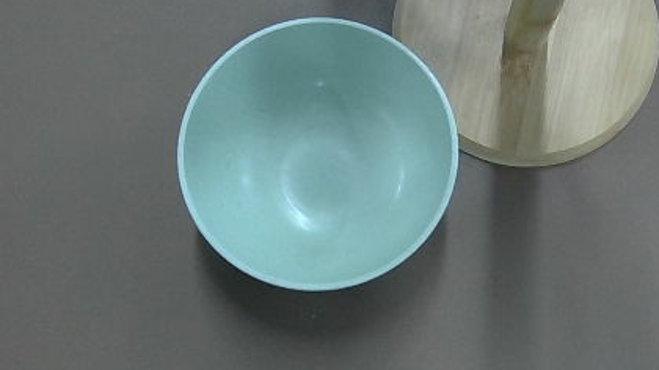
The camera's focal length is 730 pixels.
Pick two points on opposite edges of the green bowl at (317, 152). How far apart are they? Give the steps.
Physical size ≈ 13.3 cm
Opposite edges: (178, 154), (457, 154)
Apparent size = 457 − 178 = 279 px
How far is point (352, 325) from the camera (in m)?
0.39
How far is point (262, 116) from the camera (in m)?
0.38
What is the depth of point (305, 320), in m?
0.39
